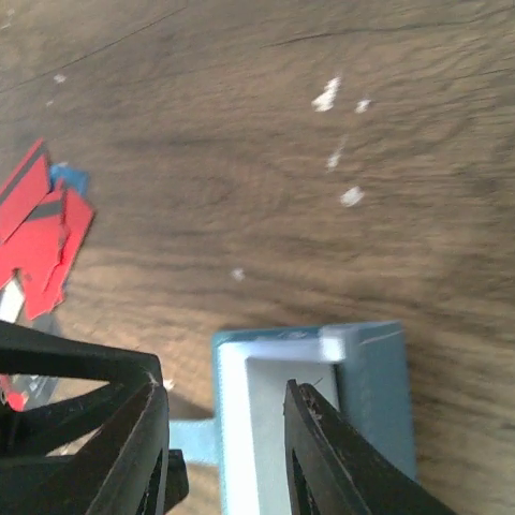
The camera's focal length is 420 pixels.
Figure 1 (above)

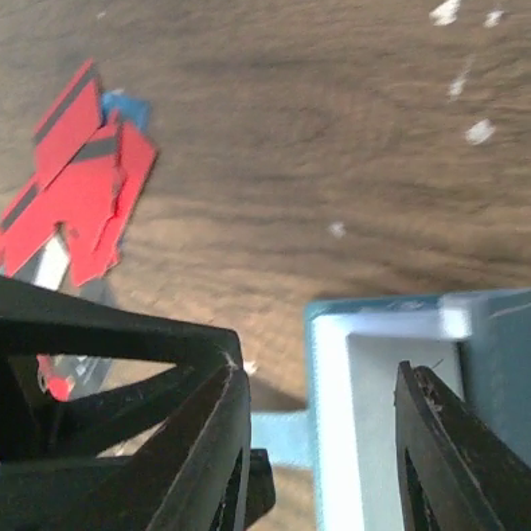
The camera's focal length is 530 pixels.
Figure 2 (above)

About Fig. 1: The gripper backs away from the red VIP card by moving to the right.
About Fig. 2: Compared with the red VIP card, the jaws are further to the right in the image.
